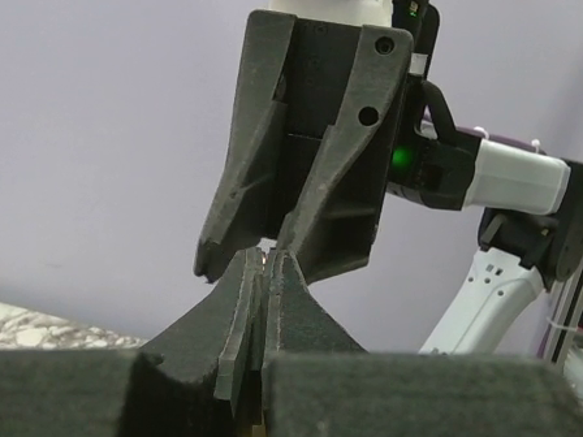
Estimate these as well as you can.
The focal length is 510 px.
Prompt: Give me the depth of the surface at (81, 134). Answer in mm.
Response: ~786 mm

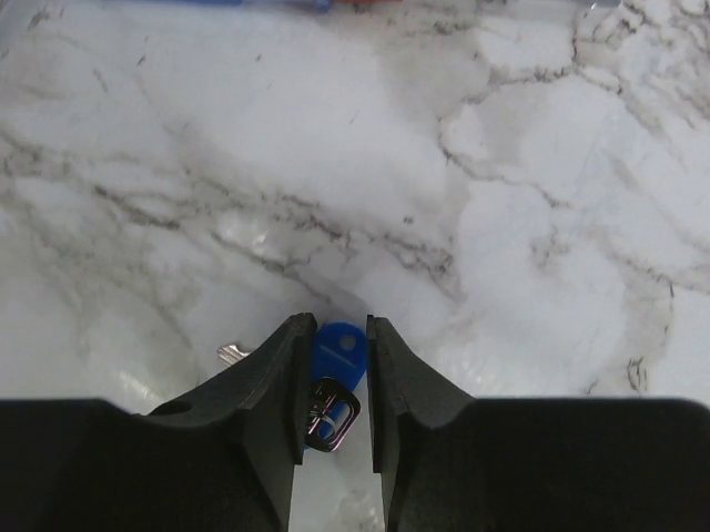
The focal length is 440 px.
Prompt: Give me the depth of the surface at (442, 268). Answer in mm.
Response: ~158 mm

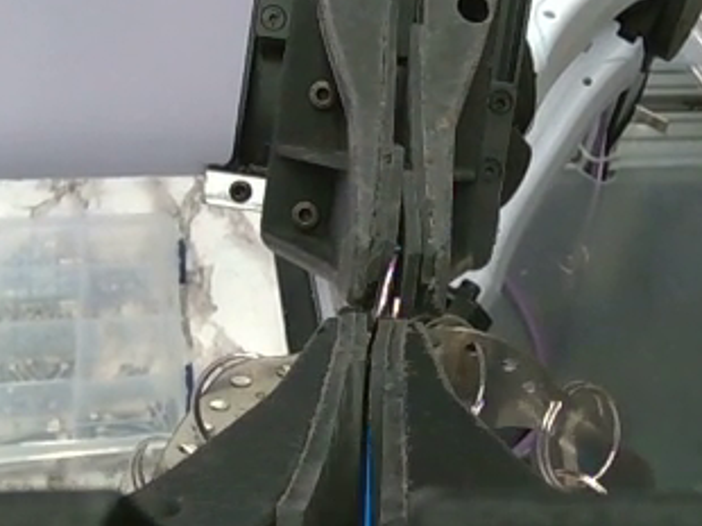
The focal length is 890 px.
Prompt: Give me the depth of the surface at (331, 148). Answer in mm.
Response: ~217 mm

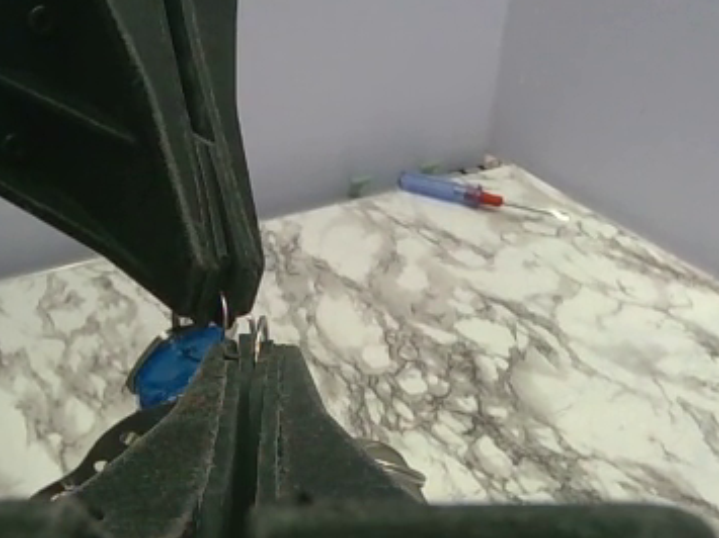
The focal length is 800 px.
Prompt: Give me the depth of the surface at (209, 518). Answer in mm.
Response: ~70 mm

